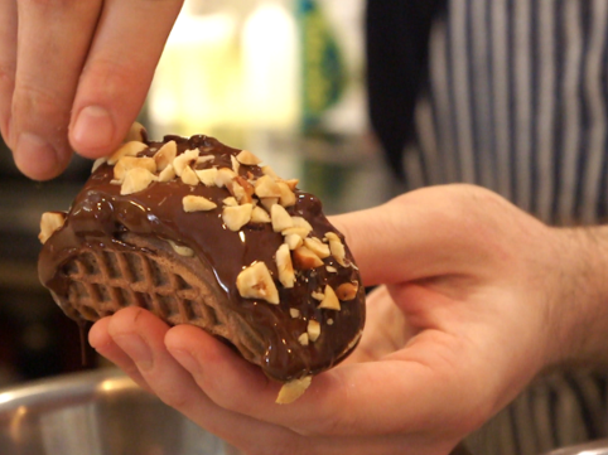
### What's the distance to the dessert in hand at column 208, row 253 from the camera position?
around 0.409 meters

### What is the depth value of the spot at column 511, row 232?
around 0.493 meters

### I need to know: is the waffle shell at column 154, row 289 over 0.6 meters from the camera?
no

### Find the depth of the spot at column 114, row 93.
around 0.445 meters

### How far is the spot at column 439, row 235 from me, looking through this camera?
around 0.475 meters

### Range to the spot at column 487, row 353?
around 0.459 meters

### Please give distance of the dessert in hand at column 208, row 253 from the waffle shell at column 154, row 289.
around 0.033 meters

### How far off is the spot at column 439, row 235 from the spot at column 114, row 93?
around 0.113 meters

